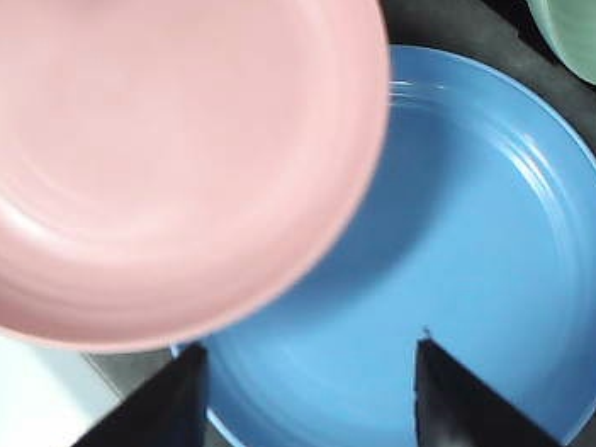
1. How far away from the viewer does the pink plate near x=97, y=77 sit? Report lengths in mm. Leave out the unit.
277
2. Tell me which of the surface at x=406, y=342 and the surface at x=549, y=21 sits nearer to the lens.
surface at x=549, y=21
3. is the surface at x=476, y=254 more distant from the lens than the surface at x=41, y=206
Yep.
